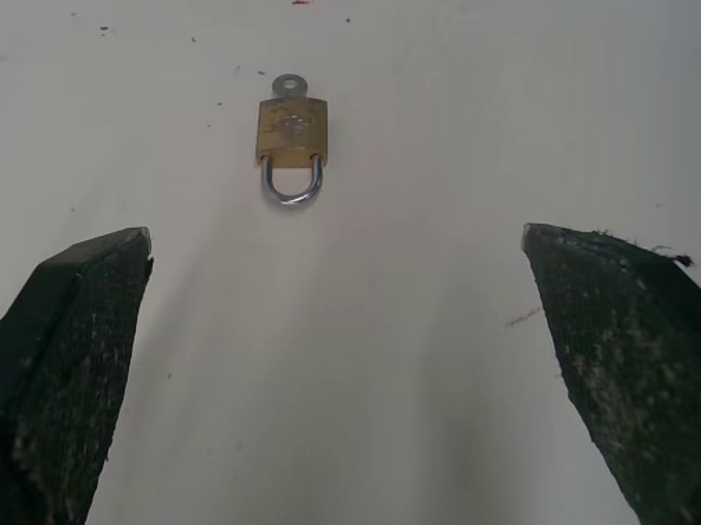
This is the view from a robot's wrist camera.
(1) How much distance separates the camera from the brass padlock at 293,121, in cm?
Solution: 16.9 centimeters
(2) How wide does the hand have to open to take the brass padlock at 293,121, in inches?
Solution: 0.8 inches
